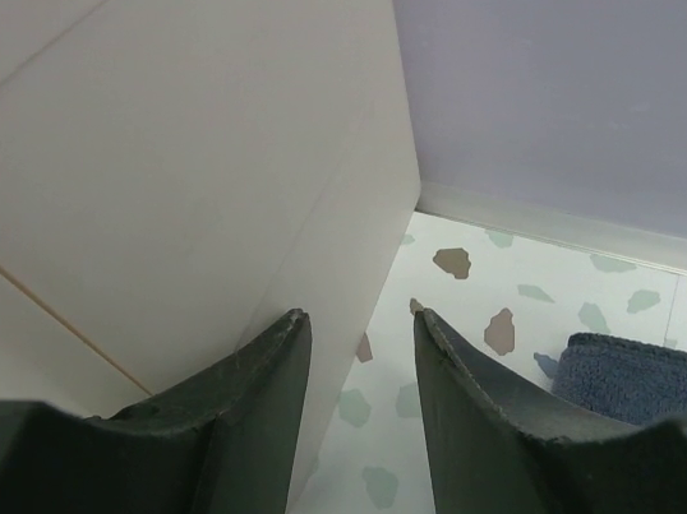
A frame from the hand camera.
The image puts the spot at pixel (641, 374) at a depth of 155mm.
The z-distance from the camera to the spot at pixel (174, 202) is 123mm.
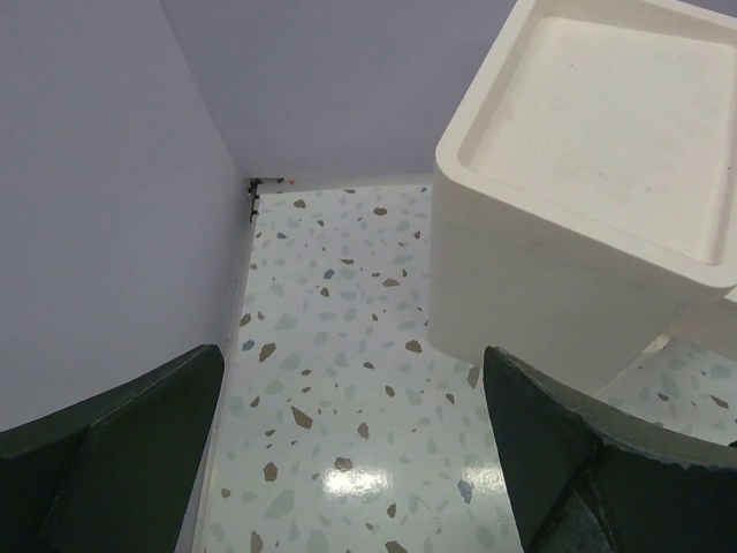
The image puts the spot at pixel (654, 527) at a depth of 60mm.
The z-distance from the camera to the spot at pixel (477, 313) is 399mm.
